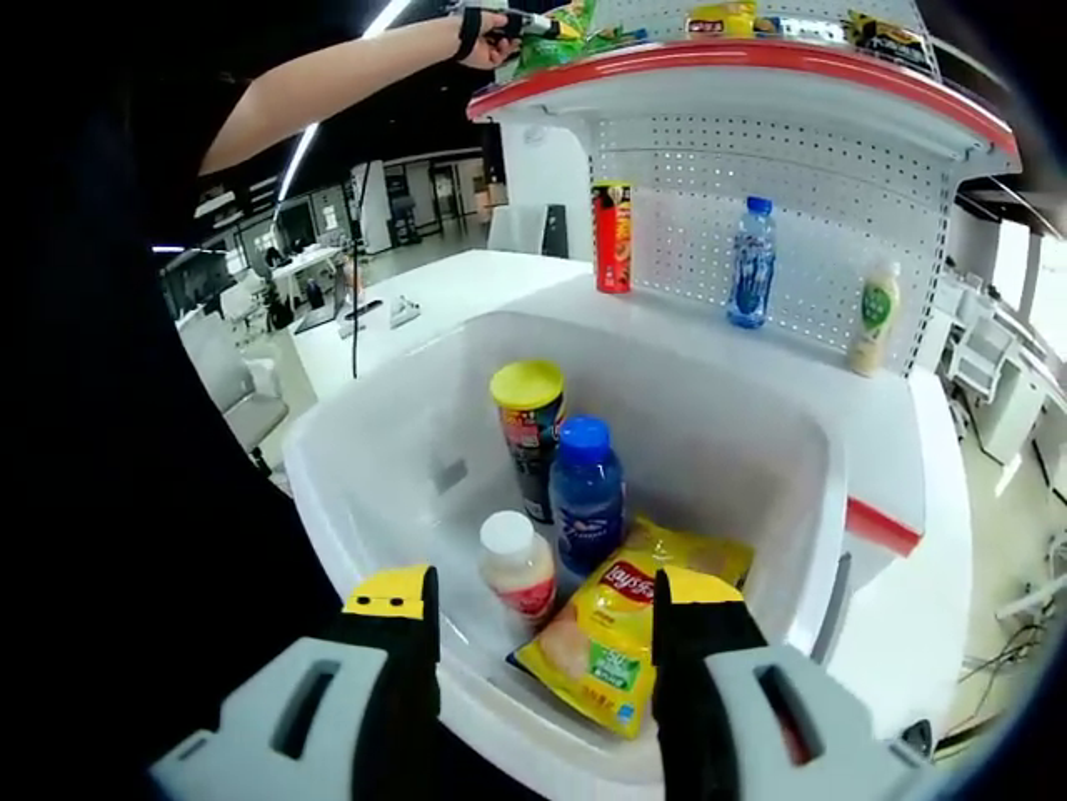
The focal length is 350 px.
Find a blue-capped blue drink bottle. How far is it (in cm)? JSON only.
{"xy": [584, 493], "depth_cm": 28.0}
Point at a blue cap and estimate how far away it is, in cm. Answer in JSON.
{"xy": [759, 206], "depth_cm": 38.4}
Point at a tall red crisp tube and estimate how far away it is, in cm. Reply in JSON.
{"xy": [611, 234], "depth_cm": 56.3}
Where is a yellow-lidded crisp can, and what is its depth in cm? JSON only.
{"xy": [529, 428], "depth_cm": 32.5}
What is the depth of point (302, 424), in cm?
27.4
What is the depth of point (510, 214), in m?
1.801
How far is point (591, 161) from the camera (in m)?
0.615
